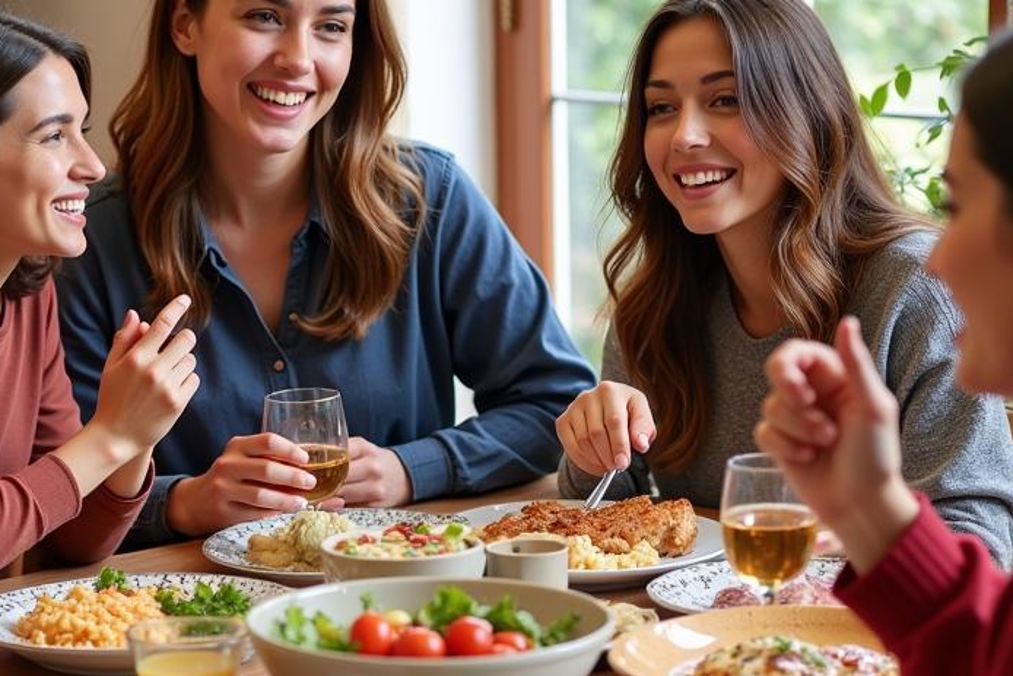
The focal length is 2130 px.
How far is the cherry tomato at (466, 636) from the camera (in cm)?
171.3
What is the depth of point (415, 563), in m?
2.02
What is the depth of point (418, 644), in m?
1.71
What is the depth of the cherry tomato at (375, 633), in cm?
173.5
